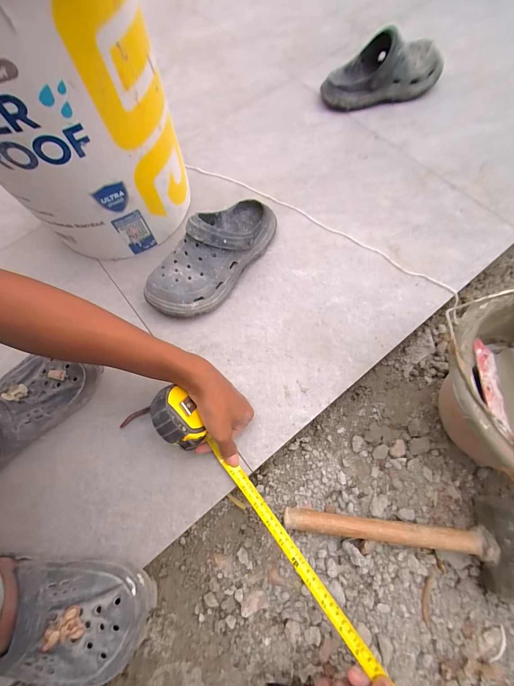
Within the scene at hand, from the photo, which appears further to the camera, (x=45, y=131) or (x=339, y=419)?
(x=339, y=419)

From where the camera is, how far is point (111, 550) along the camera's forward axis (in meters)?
0.361

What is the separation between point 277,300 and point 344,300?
0.349ft

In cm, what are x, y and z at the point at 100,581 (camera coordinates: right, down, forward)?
(-17.4, 26.6, 32.1)

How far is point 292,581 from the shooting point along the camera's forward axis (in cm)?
38.3

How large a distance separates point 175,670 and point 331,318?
0.500 m

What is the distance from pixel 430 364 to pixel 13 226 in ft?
2.589

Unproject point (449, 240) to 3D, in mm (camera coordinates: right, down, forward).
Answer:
(331, -176, 495)

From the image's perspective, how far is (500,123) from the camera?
22.98 inches

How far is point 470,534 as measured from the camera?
1.170 feet

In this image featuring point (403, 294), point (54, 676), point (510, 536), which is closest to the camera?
point (54, 676)

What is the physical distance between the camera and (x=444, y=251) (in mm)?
486

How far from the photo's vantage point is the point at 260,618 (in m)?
0.385

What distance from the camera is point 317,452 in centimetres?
43.1

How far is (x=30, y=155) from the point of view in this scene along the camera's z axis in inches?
12.51

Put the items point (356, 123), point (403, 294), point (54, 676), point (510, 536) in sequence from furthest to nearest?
point (356, 123), point (403, 294), point (510, 536), point (54, 676)

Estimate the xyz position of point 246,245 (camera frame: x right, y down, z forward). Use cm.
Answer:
(-1.6, -15.0, 44.4)

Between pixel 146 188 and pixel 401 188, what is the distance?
446 millimetres

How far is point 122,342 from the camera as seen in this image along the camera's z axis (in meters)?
0.302

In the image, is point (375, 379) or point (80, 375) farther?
point (375, 379)

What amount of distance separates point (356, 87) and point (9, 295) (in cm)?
70.4

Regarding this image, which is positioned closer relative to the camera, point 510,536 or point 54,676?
point 54,676

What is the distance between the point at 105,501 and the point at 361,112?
2.760ft
